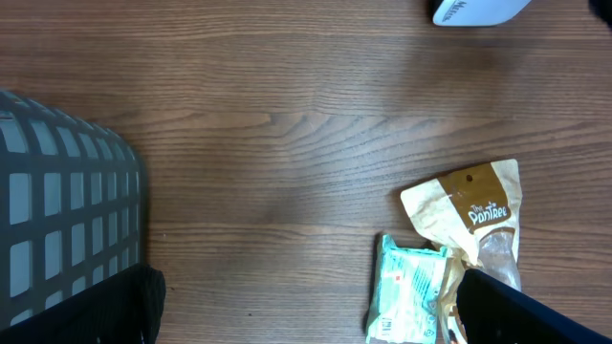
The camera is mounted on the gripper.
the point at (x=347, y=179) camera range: 349 mm
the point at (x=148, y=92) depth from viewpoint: 339 mm
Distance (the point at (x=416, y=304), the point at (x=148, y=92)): 370 mm
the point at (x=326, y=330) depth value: 354 mm
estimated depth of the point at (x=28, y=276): 160 mm
